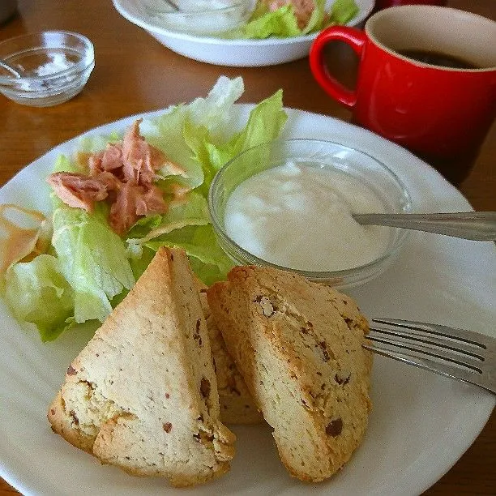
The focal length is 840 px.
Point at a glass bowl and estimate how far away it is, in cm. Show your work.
Pixel: (343, 174)
Edge pixels: (210, 187), (408, 211)
Apparent size = sqrt((408 - 210)**2 + (211 - 187)**2) = 199 px
Actual size ~ 9.6 cm
Depth = focal length * actual size / apparent size = 840 * 9.6 / 199 = 40.5 cm
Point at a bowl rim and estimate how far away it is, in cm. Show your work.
Pixel: (304, 272)
Edge pixels: (208, 206), (409, 235)
Apparent size = sqrt((409 - 208)**2 + (235 - 206)**2) = 203 px
Actual size ~ 8.6 cm
Depth = focal length * actual size / apparent size = 840 * 8.6 / 203 = 35.6 cm
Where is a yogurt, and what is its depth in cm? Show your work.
Pixel: (305, 219)
Edge pixels: (226, 206), (388, 230)
Apparent size = sqrt((388 - 226)**2 + (230 - 206)**2) = 164 px
Actual size ~ 7.4 cm
Depth = focal length * actual size / apparent size = 840 * 7.4 / 164 = 37.9 cm
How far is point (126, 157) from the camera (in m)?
0.393
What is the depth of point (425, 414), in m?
0.320
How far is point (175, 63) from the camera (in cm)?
52.1
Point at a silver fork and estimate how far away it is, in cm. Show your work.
Pixel: (436, 349)
Edge pixels: (371, 330), (494, 365)
Apparent size = sqrt((494 - 371)**2 + (365 - 330)**2) = 128 px
Actual size ~ 5.0 cm
Depth = focal length * actual size / apparent size = 840 * 5.0 / 128 = 32.8 cm
